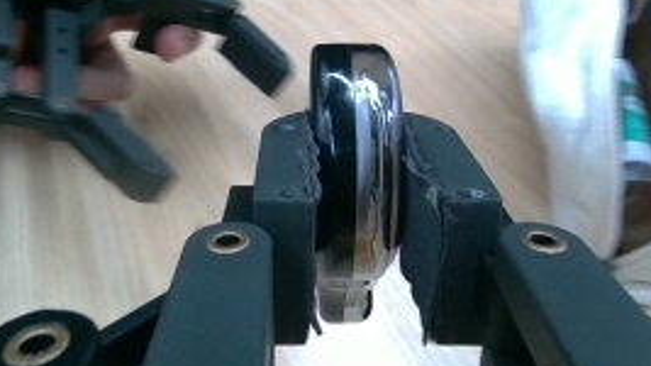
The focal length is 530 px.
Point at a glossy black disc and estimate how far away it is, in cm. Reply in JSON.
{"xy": [354, 128], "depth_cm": 9.2}
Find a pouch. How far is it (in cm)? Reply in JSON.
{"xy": [576, 79], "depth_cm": 17.7}
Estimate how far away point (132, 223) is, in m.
0.252
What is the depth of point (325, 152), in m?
0.093
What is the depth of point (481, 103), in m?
0.320
